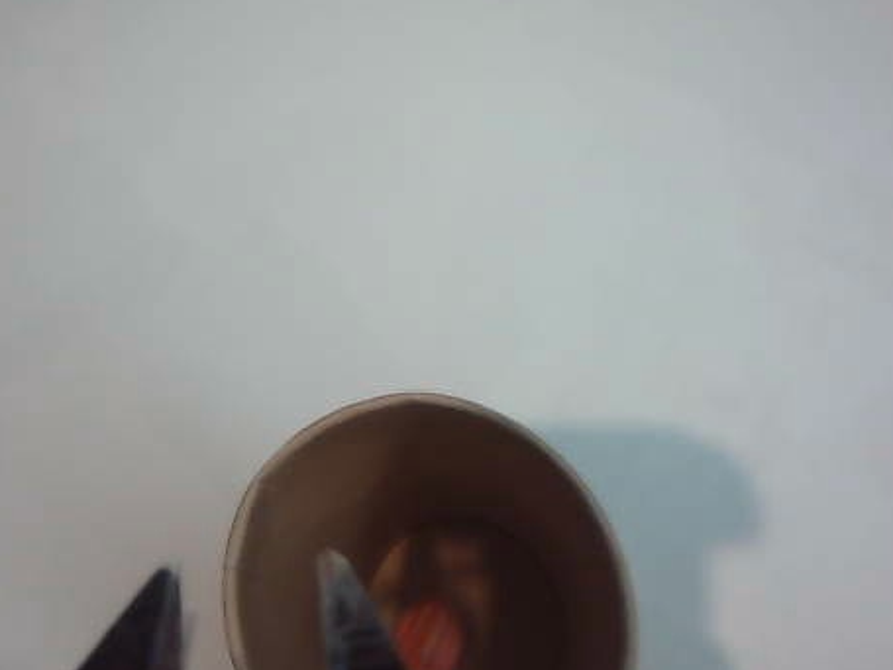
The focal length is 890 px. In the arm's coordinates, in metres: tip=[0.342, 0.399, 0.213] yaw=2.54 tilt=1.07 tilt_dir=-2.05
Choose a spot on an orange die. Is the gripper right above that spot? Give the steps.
Orange die: at (428, 639)
Where the gripper would land: (436, 664)
Error right in the image ≈ -0.001 m
Error up in the image ≈ 0.005 m
Image right, in the arm's axes = (cos(yaw), sin(yaw)) = (cos(2.54), sin(2.54)) = (-0.824, 0.566)
Image up, in the arm's axes = (-sin(yaw), cos(yaw)) = (-0.566, -0.824)
Move = error right · image right + error up · image up = -0.001 · (-0.824, 0.566) + 0.005 · (-0.566, -0.824) = (-0.002, -0.005) m
Target = tip + move = (0.342, 0.399) + (-0.002, -0.005) = (0.340, 0.394) m
Length of the move = √((-0.002)² + (-0.005)²) = 0.005 m
Lined up (within 0.02 m)? 0.005 < 0.02, so yes
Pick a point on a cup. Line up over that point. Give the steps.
Cup: at (564, 509)
Where the gripper would land: (436, 664)
Error right in the image ≈ 0.035 m
Error up in the image ≈ 0.023 m
Image right, in the arm's axes = (cos(yaw), sin(yaw)) = (cos(2.54), sin(2.54)) = (-0.824, 0.566)
Image up, in the arm's axes = (-sin(yaw), cos(yaw)) = (-0.566, -0.824)
Move = error right · image right + error up · image up = 0.035 · (-0.824, 0.566) + 0.023 · (-0.566, -0.824) = (-0.042, 0.001) m
Target = tip + move = (0.342, 0.399) + (-0.042, 0.001) = (0.300, 0.400) m
Length of the move = √((-0.042)² + 0.001²) = 0.042 m
Lined up to begin with (within 0.02 m)? 0.042 ≥ 0.02, so no
